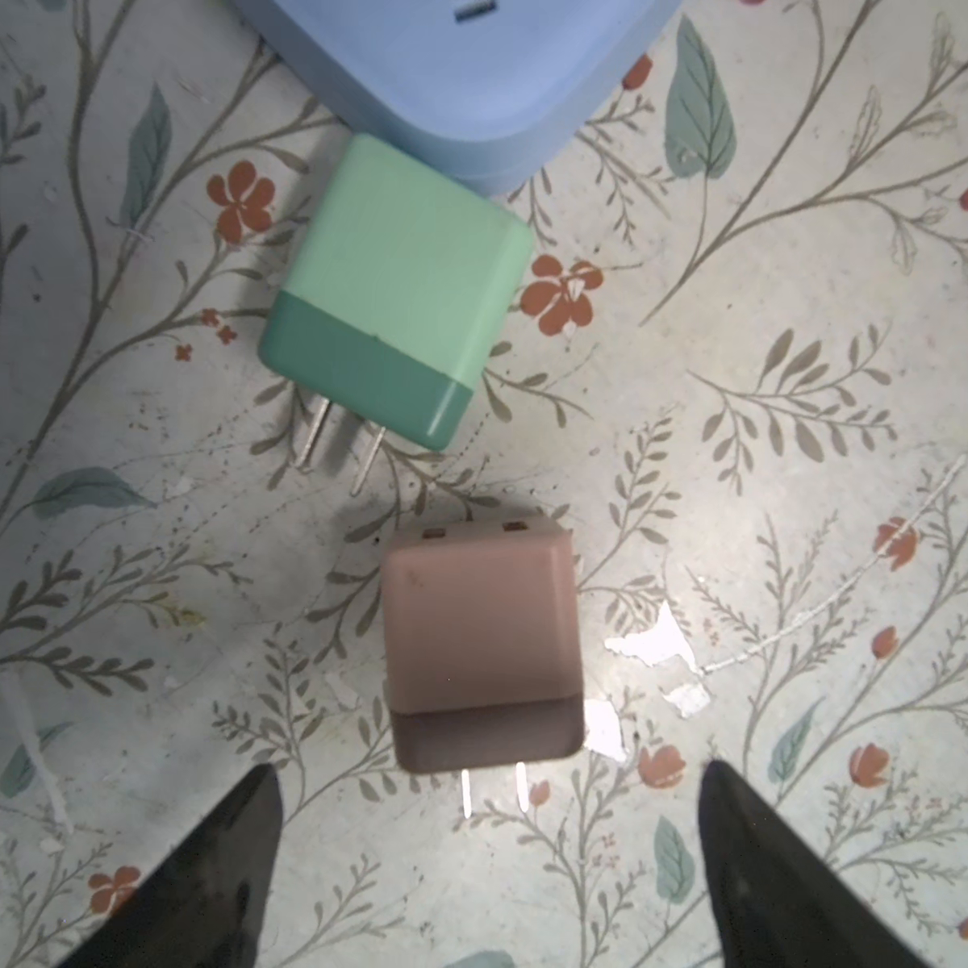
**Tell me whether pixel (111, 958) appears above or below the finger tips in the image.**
Pixel (111, 958) appears below the finger tips in the image.

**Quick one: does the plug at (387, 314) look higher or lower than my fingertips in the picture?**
In the picture, the plug at (387, 314) appears higher than the fingertips.

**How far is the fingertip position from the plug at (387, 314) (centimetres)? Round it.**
My estimate: 8 cm.

